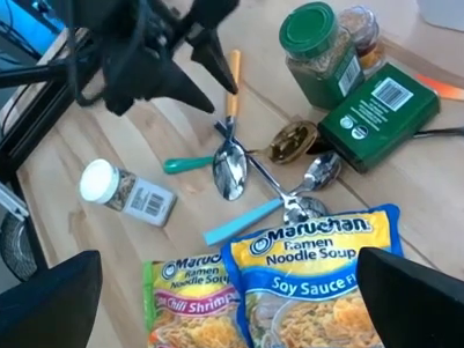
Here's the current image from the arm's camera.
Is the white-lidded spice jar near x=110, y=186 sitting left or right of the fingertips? Left.
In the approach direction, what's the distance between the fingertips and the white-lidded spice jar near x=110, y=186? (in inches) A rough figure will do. About 10 in along the axis.
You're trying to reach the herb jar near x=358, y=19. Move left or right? The herb jar near x=358, y=19? right.
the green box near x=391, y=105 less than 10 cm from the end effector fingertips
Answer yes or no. No.
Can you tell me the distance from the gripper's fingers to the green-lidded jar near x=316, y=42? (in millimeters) 236 mm.
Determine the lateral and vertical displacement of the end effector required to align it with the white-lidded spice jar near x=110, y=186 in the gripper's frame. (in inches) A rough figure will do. It's 4 in left and 2 in down.
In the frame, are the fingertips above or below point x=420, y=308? In the frame, the fingertips are above point x=420, y=308.
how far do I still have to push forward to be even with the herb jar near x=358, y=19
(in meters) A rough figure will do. Around 0.26 m forward.
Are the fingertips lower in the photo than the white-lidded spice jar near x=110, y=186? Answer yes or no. Yes.
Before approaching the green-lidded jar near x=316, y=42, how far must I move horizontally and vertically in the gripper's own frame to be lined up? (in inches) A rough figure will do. You'd move 3 in right and 3 in up.
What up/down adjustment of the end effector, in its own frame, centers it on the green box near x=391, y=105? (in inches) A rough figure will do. The gripper should go 1 in up.
